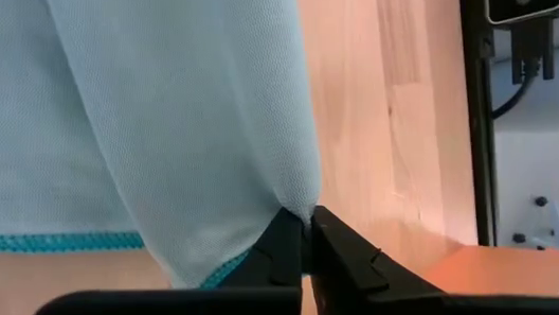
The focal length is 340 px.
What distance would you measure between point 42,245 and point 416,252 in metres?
0.201

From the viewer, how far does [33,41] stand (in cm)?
10.2

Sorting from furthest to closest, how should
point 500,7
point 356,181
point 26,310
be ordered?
point 500,7, point 356,181, point 26,310

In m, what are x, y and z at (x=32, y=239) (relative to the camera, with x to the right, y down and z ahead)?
(-0.075, 0.025, 0.102)

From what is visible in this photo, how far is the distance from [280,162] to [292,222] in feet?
0.076

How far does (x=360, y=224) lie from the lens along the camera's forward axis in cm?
18.9

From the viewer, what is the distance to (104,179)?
11.2cm

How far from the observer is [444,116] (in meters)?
0.238

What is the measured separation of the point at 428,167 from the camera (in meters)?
0.226

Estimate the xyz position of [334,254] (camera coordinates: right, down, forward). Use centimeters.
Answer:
(1.1, 2.0, 7.1)

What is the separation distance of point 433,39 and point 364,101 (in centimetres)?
8.3

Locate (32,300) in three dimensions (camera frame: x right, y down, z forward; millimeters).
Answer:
(-76, 44, 103)

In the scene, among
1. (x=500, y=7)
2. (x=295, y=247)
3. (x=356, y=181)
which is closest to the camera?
(x=295, y=247)

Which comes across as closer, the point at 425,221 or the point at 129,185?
the point at 129,185

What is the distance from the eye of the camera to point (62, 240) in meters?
0.106

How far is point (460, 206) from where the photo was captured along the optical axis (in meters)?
0.250

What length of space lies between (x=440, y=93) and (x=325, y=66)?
0.350 feet

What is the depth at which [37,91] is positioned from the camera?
103 mm

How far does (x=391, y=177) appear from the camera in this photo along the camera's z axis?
8.04 inches

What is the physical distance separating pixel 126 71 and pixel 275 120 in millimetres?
52

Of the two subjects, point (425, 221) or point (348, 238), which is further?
point (425, 221)

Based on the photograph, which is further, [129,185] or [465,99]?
[465,99]

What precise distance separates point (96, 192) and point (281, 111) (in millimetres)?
66
